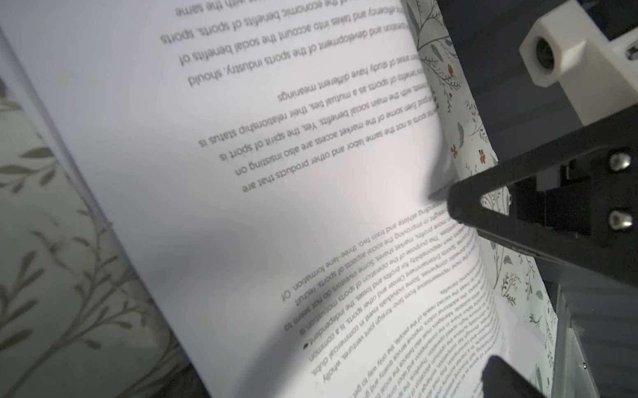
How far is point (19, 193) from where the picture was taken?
3.28 inches

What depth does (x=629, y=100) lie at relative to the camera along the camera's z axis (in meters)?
0.129

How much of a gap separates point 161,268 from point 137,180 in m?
0.028

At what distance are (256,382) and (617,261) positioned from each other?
144 mm

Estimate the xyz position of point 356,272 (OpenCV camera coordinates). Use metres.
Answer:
(0.018, 0.033, 0.130)

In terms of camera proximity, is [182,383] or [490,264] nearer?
[182,383]

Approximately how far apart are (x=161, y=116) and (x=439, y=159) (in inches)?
5.30

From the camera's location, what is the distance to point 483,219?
11.7 centimetres

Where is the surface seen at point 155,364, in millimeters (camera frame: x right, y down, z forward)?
(-52, 50, 92)

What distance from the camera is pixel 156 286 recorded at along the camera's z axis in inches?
3.75

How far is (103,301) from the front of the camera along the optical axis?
0.088 m

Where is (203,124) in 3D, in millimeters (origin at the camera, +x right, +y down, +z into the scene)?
(-40, -24, 102)

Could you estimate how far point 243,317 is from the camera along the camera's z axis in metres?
0.106

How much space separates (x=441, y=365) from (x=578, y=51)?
7.05 inches

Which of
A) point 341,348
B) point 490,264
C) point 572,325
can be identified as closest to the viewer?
point 341,348

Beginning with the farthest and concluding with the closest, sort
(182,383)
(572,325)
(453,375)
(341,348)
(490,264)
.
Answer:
(572,325)
(490,264)
(453,375)
(341,348)
(182,383)

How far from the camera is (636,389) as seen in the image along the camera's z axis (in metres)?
0.413

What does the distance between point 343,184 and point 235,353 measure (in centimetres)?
7.6

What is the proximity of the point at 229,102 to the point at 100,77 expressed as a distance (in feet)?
0.122

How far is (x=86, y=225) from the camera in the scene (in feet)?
0.294

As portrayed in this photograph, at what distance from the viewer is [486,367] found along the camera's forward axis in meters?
0.084

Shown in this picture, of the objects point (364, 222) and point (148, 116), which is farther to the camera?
point (364, 222)

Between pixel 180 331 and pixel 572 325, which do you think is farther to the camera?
pixel 572 325
